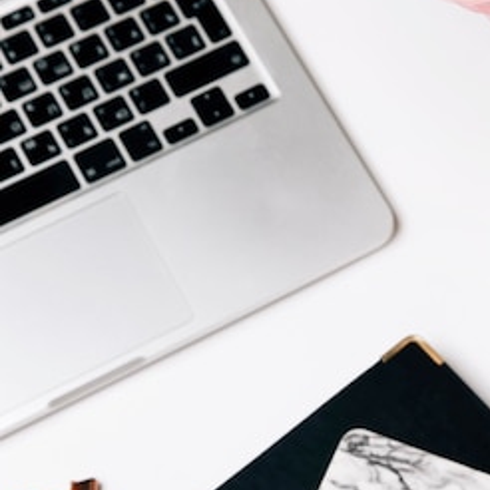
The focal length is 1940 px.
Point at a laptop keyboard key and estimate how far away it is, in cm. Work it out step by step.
Pixel: (208, 68)
Edge pixels: (170, 86), (244, 50)
Apparent size = sqrt((244 - 170)^2 + (86 - 50)^2) = 82 px
Real size ≈ 4.0 cm
Depth = focal length * real size / apparent size = 1940 * 4.0 / 82 = 94.6 cm
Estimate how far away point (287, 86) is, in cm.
94.3
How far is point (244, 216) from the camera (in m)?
0.92
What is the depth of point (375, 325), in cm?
91.6
